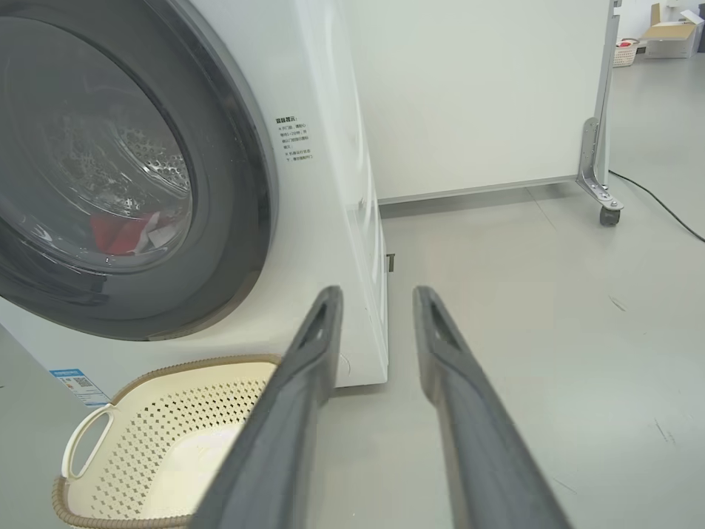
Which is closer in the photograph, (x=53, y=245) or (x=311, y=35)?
(x=311, y=35)

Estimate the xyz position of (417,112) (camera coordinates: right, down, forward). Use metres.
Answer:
(0.159, -0.371, 0.903)

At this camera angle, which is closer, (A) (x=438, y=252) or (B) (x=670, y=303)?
(B) (x=670, y=303)

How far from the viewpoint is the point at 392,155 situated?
969 millimetres

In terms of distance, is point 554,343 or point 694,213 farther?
point 694,213

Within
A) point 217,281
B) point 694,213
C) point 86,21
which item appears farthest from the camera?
point 694,213

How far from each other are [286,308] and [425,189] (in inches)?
25.94

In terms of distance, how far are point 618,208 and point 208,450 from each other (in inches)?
38.51

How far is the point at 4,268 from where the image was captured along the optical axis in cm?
46.0

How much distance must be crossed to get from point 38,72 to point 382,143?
2.328 feet

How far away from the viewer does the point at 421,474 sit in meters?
0.45

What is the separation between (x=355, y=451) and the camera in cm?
50.0

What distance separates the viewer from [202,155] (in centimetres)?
37.4

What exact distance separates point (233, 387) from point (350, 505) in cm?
23.8

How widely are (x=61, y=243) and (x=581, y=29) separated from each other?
1.03 meters

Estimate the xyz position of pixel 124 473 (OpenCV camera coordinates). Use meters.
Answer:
(-0.313, 0.286, 0.473)

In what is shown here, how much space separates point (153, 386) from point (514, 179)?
950 millimetres

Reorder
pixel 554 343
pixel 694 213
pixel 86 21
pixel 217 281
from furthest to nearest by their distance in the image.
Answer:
pixel 694 213 > pixel 554 343 > pixel 217 281 > pixel 86 21

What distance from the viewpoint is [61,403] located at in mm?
705

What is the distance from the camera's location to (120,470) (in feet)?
1.53

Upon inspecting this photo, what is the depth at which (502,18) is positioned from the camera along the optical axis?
774mm

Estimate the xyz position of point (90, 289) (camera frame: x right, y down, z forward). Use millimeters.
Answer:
(-338, 33, 468)

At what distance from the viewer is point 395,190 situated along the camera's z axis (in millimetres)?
1026
